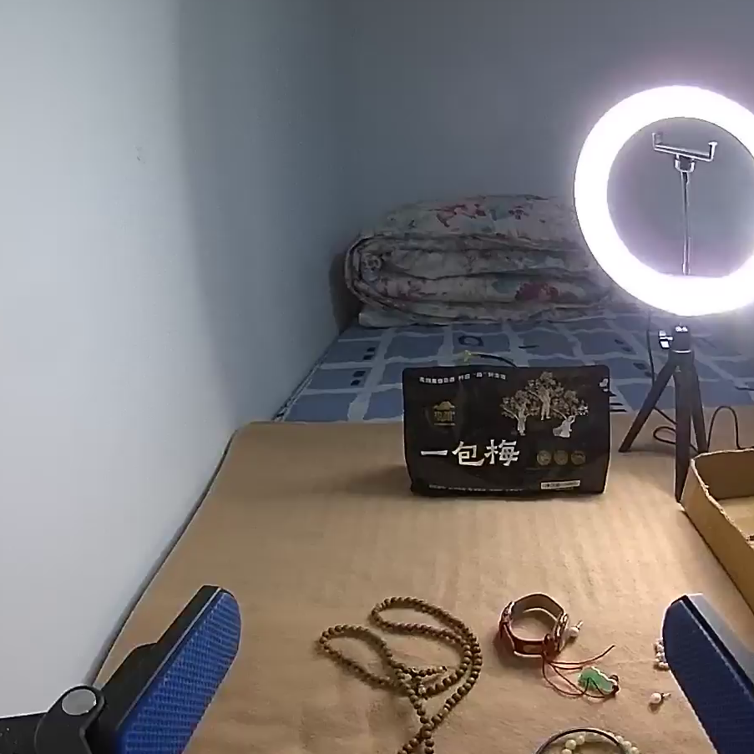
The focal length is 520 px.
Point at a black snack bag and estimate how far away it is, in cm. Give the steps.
Position in the image: (478, 428)
Opposite edges: (404, 430), (609, 430)
Apparent span = 609 - 404 = 205 px
Physical span ~ 23.5 cm
Depth = focal length * physical span / apparent span = 520 * 23.5 / 205 = 59.6 cm
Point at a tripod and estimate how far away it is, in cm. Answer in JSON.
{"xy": [678, 367], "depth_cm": 56.6}
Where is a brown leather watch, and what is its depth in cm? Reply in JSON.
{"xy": [543, 646], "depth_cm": 38.3}
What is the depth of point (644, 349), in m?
1.11
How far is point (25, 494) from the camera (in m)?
0.32
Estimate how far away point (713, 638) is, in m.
0.09
